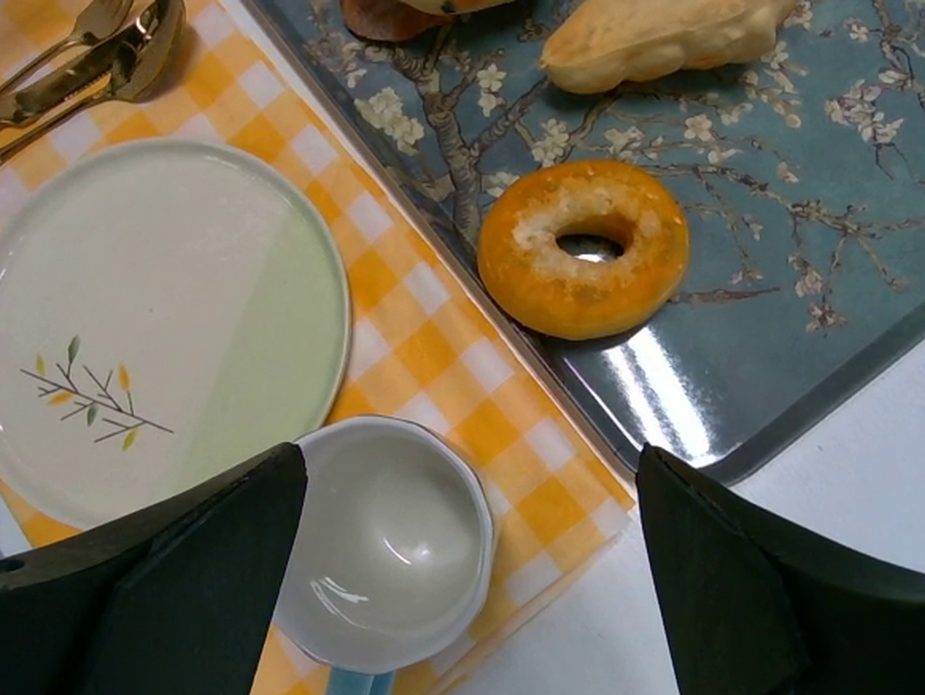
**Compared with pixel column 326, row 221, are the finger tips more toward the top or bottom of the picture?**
Bottom.

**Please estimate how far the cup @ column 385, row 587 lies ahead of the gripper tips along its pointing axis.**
Around 13 mm.

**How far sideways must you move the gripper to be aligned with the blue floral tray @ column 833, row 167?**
Right: 177 mm.

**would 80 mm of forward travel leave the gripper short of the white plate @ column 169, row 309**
Yes.

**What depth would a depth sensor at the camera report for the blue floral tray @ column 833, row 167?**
Around 315 mm.

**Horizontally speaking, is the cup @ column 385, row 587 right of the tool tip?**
No.

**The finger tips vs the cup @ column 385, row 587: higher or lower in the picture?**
Higher.

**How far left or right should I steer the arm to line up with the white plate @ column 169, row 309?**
Left: 168 mm.

